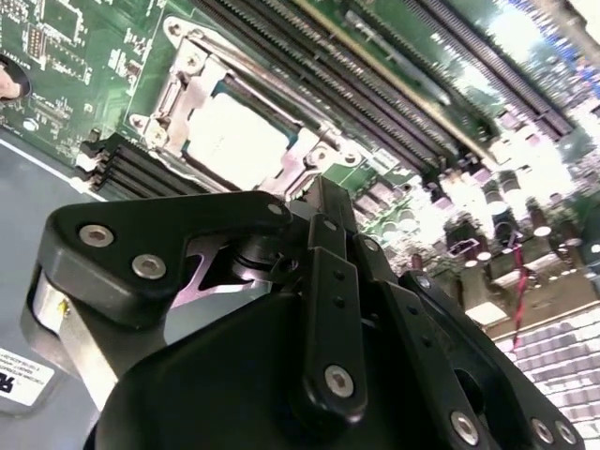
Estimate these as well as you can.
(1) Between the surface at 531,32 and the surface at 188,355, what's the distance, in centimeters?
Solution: approximately 14.9 centimeters
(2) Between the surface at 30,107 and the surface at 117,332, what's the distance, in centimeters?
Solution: approximately 18.9 centimeters
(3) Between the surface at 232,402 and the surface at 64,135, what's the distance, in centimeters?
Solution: approximately 20.7 centimeters
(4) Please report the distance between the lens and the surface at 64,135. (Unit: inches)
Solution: approximately 8.2 inches
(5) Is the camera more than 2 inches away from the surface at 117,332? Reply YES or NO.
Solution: YES
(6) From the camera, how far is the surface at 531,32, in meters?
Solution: approximately 0.128 meters
